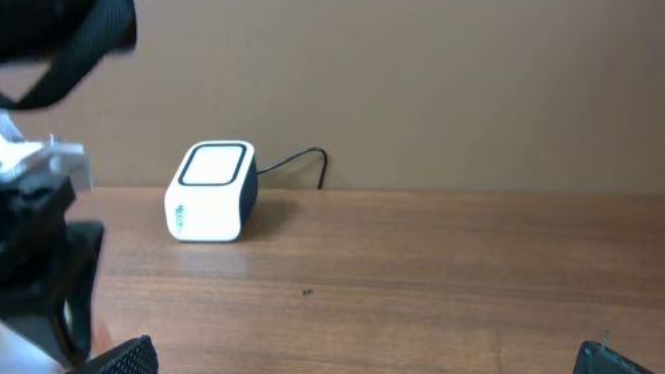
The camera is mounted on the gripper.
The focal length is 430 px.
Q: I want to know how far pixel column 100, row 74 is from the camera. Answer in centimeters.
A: ~64.1 cm.
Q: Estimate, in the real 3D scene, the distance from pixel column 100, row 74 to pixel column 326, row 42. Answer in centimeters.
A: ~33.0 cm.
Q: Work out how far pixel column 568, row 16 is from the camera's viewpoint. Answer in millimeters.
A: ~500 mm.
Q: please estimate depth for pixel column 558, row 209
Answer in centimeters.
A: ~54.6 cm.
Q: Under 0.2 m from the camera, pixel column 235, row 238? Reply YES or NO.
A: NO.
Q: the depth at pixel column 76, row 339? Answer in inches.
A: ~9.1 in.
